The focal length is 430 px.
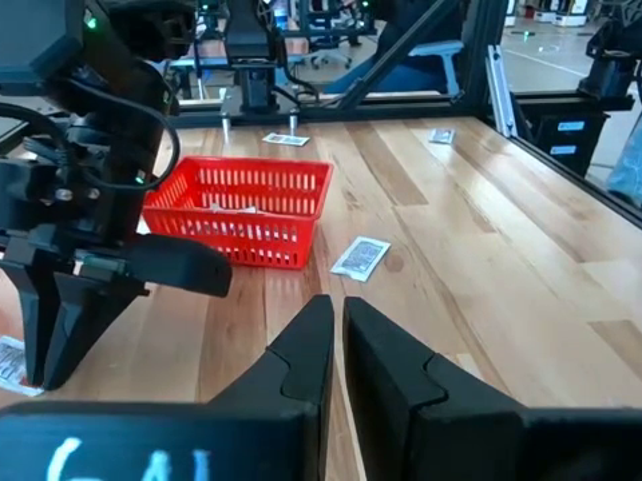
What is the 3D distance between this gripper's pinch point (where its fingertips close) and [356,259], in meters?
0.272

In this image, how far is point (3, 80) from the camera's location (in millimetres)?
196

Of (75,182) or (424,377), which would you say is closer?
(424,377)

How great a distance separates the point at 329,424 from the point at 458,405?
0.193 meters

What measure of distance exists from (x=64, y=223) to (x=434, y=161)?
46.5cm

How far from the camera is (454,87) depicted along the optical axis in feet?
2.487

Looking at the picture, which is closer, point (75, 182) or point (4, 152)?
point (75, 182)

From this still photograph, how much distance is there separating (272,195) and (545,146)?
0.605 m

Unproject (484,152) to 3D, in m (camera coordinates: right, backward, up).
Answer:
(0.226, -0.607, 0.121)

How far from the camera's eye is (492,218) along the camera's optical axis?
448 mm

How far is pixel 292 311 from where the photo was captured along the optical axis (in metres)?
0.323

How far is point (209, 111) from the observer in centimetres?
72.6

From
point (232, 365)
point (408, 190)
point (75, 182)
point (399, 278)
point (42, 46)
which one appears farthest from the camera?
point (408, 190)

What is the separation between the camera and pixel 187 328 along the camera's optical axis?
0.305 metres

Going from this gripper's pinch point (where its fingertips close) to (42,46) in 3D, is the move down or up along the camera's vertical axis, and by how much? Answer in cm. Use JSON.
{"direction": "up", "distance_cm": 11.0}

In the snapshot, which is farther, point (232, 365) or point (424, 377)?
point (232, 365)

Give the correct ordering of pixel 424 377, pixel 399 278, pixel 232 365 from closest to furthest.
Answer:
pixel 424 377
pixel 232 365
pixel 399 278

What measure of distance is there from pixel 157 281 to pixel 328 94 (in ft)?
2.077

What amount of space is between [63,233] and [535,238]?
39.0 cm

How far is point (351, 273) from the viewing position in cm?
36.5

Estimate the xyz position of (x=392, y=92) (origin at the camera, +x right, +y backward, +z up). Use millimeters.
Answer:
(129, -793, 268)

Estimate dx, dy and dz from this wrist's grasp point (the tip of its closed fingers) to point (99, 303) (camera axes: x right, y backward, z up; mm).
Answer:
(-139, -145, -18)

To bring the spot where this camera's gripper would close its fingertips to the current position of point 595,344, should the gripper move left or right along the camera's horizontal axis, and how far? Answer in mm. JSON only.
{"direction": "right", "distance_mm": 180}

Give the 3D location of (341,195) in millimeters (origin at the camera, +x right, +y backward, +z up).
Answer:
(23, -495, 51)

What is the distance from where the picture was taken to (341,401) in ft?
0.811

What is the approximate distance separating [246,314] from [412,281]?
0.450 ft

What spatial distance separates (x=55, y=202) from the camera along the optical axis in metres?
0.225
